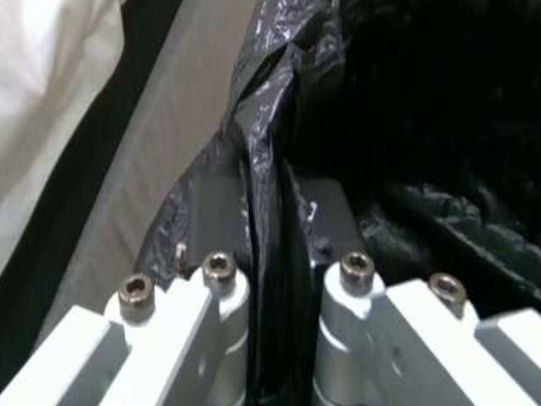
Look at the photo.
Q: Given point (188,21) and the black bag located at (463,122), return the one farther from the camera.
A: Point (188,21).
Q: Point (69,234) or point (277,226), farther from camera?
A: Point (69,234).
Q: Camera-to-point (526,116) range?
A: About 196mm.
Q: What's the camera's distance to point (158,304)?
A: About 87mm.
